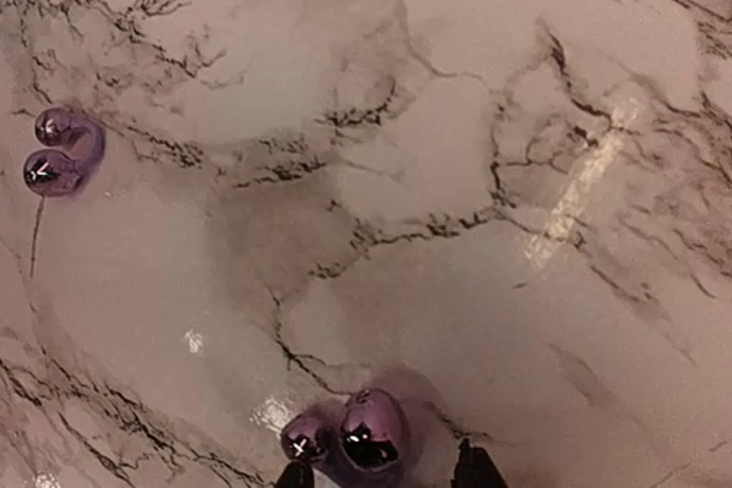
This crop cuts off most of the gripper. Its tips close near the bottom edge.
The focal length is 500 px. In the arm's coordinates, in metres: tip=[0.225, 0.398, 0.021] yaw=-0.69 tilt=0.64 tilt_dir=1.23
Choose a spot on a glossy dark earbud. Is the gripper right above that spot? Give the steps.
Glossy dark earbud: pixel (54, 172)
Where the gripper would land: (380, 473)
Gap right in the image ≈ -0.097 m
Gap up in the image ≈ 0.075 m
Image right, in the arm's axes = (cos(yaw), sin(yaw)) = (cos(-0.69), sin(-0.69)) = (0.771, -0.637)
Image up, in the arm's axes = (-sin(yaw), cos(yaw)) = (0.637, 0.771)
Move = gap right * image right + gap up * image up = -0.097 * (0.771, -0.637) + 0.075 * (0.637, 0.771) = (-0.027, 0.120) m
Goal = tip + move = (0.225, 0.398) + (-0.027, 0.120) = (0.198, 0.518) m
Distance to move = sqrt((-0.027)^2 + 0.120^2) = 0.123 m
Lined up (within 0.02 m)? 0.123 >= 0.02, so no
